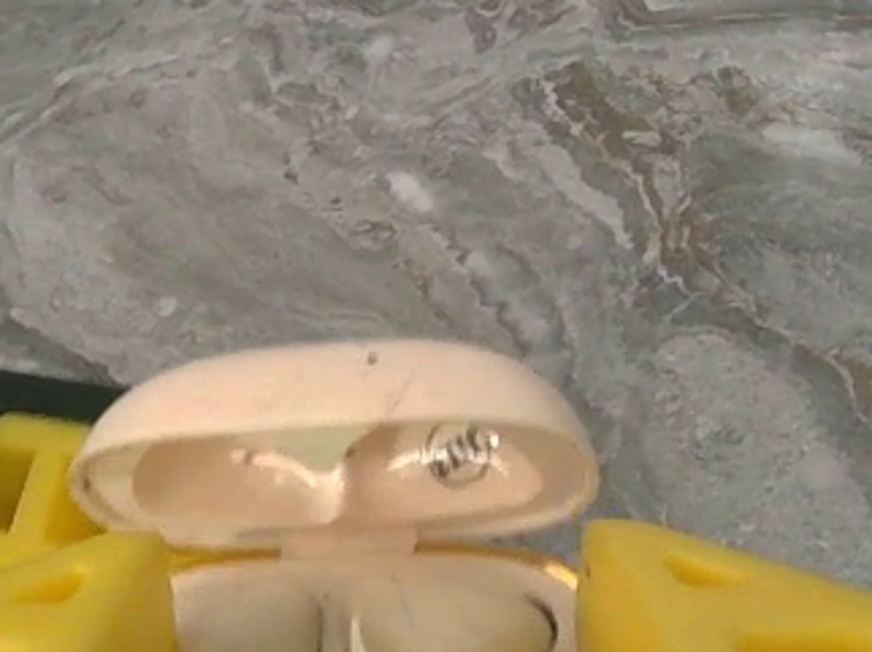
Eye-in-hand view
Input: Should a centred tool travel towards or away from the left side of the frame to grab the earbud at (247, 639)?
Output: Towards
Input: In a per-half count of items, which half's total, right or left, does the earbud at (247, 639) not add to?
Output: Right
